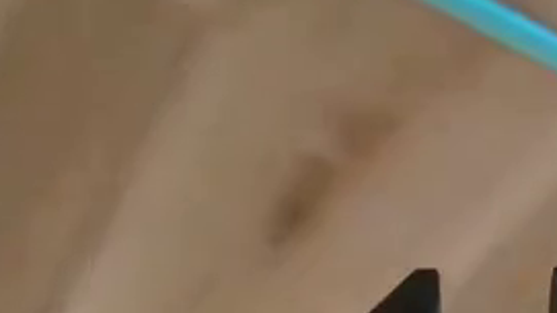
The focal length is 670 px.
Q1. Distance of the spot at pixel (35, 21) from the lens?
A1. About 16.6 centimetres

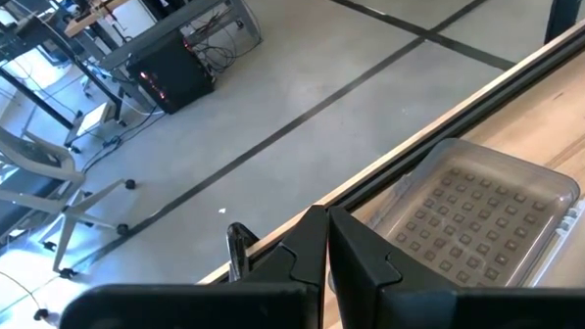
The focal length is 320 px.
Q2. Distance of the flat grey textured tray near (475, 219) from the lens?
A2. About 31.2 centimetres

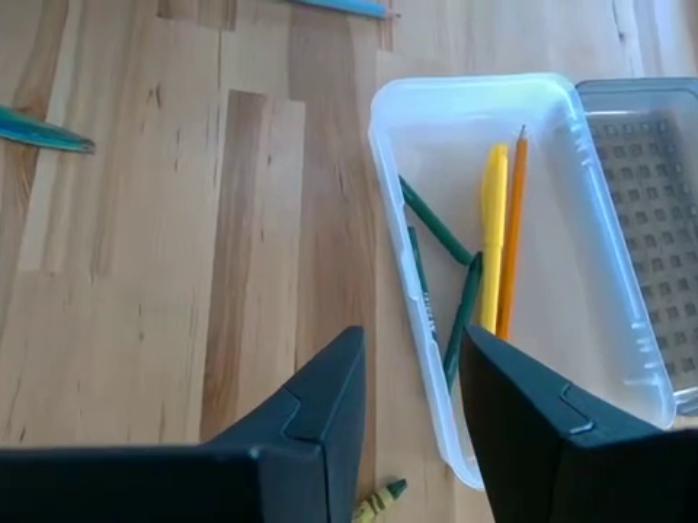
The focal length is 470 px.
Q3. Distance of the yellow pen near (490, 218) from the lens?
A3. About 27.9 centimetres

